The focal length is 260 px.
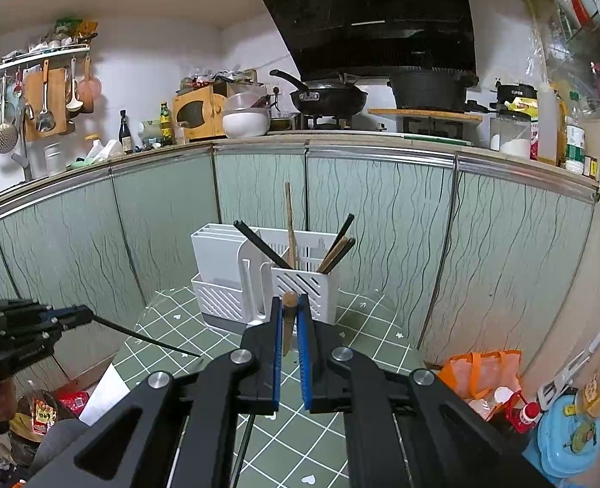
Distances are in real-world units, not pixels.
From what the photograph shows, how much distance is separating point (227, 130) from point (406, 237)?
2.421ft

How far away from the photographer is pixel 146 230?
0.83m

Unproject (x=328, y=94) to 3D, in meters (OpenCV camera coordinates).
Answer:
(0.112, -0.547, 0.851)

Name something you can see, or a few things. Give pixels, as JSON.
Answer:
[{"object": "black chopstick", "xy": [148, 338]}, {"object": "wooden chopstick", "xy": [288, 326]}, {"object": "white rack", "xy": [307, 287]}]

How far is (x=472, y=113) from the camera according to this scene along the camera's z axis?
67.0cm

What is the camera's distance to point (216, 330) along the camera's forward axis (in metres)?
0.46

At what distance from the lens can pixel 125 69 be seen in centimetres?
95.3

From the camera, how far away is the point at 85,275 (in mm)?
648

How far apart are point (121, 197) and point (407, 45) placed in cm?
125.6

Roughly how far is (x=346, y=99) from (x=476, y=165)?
1.872ft

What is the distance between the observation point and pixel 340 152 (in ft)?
2.35

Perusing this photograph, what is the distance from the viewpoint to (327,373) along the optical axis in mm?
76

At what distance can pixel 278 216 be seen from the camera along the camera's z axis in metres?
0.93

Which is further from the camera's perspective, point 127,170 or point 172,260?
point 172,260

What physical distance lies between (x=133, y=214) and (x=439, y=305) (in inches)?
40.46

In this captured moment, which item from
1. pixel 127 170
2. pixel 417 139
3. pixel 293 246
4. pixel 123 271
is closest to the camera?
pixel 293 246

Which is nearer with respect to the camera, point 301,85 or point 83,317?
point 83,317

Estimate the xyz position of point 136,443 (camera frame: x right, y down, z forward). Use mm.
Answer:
(-38, 48, 40)
